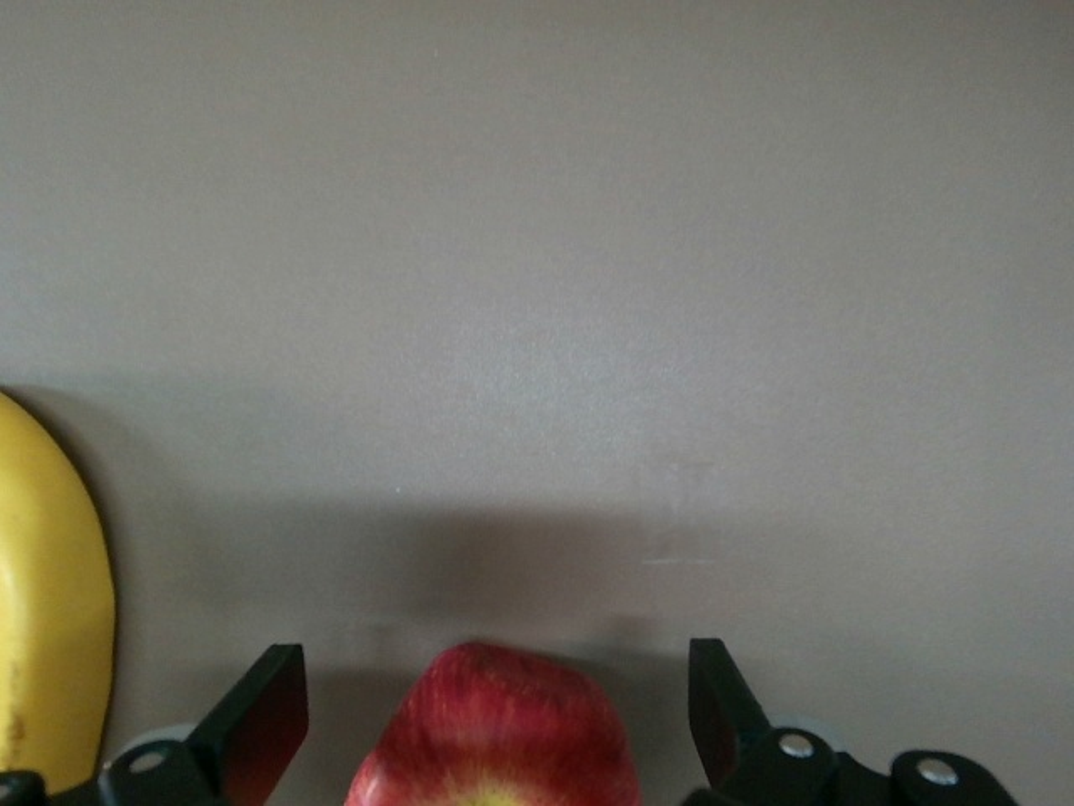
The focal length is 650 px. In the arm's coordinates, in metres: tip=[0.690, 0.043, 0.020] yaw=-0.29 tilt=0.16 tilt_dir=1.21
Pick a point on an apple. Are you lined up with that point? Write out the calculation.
Apple: at (495, 739)
Spot straight below the gripper: (501, 656)
Error right in the image ≈ 0.000 m
Error up in the image ≈ -0.011 m
Image right, in the arm's axes = (cos(yaw), sin(yaw)) = (cos(-0.29), sin(-0.29)) = (0.958, -0.286)
Image up, in the arm's axes = (-sin(yaw), cos(yaw)) = (0.286, 0.958)
Move = error right × image right + error up × image up = 0.000 × (0.958, -0.286) + (-0.011) × (0.286, 0.958) = (-0.003, -0.011) m
New position = tip + move = (0.690, 0.043) + (-0.003, -0.011) = (0.687, 0.032) m
Distance to move = √((-0.003)² + (-0.011)²) = 0.011 m
Lined up (within 0.02 m)? 0.011 < 0.02, so yes
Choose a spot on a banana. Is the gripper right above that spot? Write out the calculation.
Banana: at (51, 623)
Spot straight below the gripper: (501, 656)
Error right in the image ≈ -0.113 m
Error up in the image ≈ 0.011 m
Image right, in the arm's axes = (cos(yaw), sin(yaw)) = (cos(-0.29), sin(-0.29)) = (0.958, -0.286)
Image up, in the arm's axes = (-sin(yaw), cos(yaw)) = (0.286, 0.958)
Move = error right × image right + error up × image up = -0.113 × (0.958, -0.286) + 0.011 × (0.286, 0.958) = (-0.105, 0.043) m
New position = tip + move = (0.690, 0.043) + (-0.105, 0.043) = (0.585, 0.086) m
Distance to move = √((-0.105)² + 0.043²) = 0.113 m
Lined up (within 0.02 m)? 0.113 ≥ 0.02, so no
